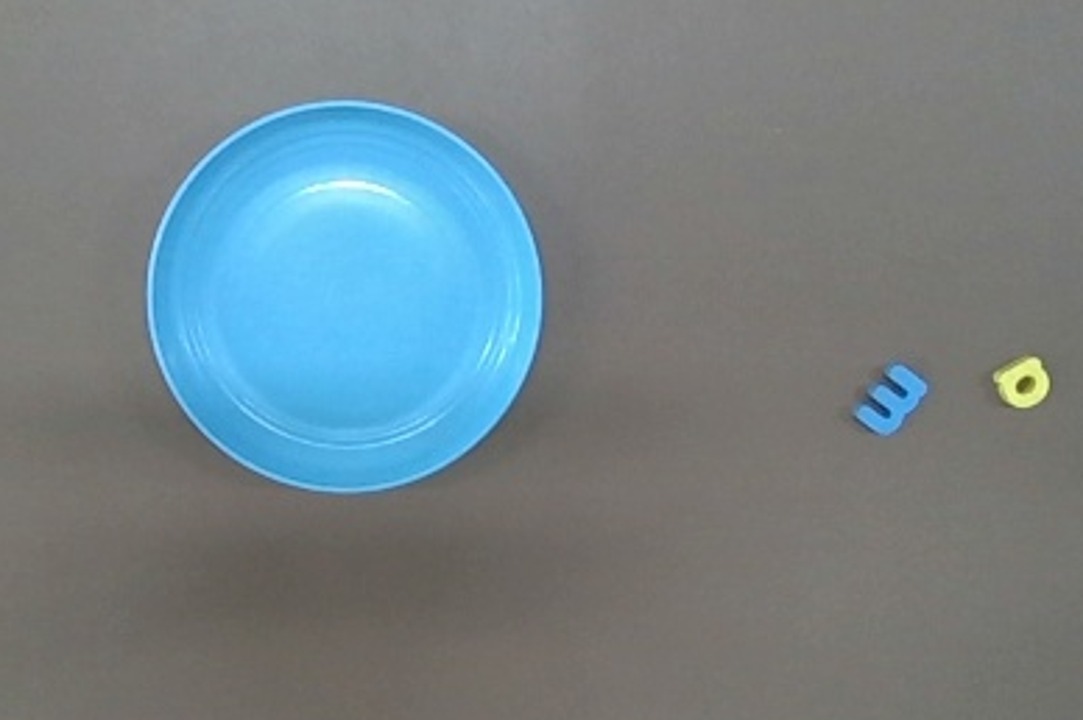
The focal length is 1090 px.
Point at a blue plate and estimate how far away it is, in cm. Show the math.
Position in the image: (347, 277)
Opposite edges: (149, 297), (540, 297)
Size in pixels = 540 - 149 = 391 px
Real size: about 19.5 cm
Depth = focal length * real size / size in pixels = 1090 * 19.5 / 391 = 54.4 cm
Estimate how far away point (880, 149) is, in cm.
55.9
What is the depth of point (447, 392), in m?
0.565
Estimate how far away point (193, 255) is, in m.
0.545
